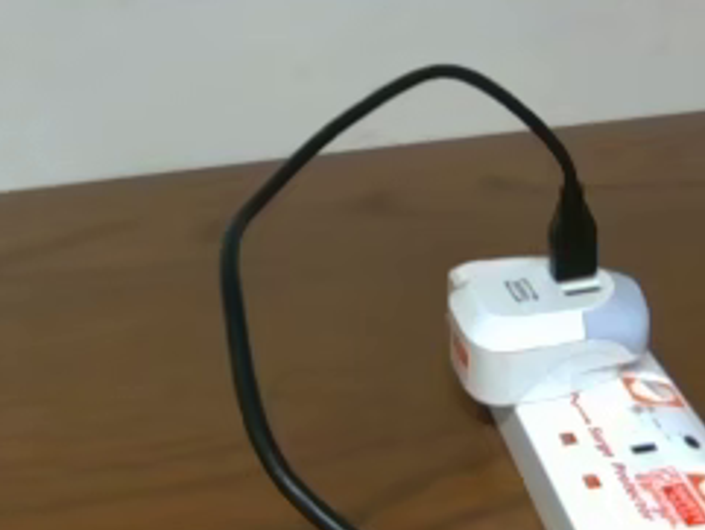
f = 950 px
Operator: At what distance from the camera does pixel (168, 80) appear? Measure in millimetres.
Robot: 587
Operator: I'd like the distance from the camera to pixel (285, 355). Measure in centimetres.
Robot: 41.1
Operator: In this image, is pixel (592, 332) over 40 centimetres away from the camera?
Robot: No
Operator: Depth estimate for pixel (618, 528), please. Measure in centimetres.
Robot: 27.9
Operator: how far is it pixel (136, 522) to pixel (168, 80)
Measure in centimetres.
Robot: 33.1
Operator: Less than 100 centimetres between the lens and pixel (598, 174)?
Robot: Yes
